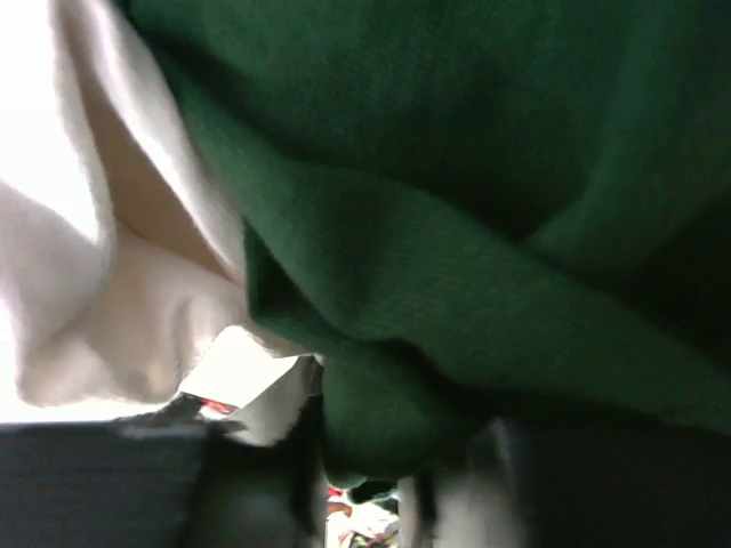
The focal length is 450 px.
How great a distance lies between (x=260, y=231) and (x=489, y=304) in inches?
1.34

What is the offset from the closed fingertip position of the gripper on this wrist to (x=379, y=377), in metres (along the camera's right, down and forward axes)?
(0.003, -0.004, -0.080)

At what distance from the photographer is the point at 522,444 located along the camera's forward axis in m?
0.04

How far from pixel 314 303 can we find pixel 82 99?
4.4 cm

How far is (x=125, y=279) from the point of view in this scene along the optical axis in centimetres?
7.8

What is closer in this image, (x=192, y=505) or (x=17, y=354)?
(x=192, y=505)

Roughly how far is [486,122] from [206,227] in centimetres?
4.6

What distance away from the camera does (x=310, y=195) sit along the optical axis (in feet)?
0.20

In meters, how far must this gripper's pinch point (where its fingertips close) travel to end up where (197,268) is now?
0.08

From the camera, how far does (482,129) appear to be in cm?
6.1

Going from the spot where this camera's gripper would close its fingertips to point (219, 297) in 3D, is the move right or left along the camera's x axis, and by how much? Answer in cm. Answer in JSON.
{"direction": "left", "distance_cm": 2.6}

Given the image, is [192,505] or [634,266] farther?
[634,266]

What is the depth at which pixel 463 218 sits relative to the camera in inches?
2.43

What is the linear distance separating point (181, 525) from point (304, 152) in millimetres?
47

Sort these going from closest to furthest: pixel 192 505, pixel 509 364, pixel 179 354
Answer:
pixel 192 505
pixel 509 364
pixel 179 354

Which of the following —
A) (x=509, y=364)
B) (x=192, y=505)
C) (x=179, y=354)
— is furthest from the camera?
(x=179, y=354)

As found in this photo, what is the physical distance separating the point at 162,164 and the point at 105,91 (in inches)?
0.47

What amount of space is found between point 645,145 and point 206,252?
68 mm

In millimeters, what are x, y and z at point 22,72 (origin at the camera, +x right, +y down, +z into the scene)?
(-48, -28, 61)

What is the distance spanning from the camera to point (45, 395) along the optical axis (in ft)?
0.23

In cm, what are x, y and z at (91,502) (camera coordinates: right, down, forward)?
(-1.8, 1.5, 2.9)

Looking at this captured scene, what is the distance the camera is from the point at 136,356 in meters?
0.08

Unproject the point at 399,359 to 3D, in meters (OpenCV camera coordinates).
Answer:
(0.005, 0.012, 0.070)

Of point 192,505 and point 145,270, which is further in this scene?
point 145,270

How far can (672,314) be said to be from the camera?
0.06 m

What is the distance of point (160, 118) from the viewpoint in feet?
0.21
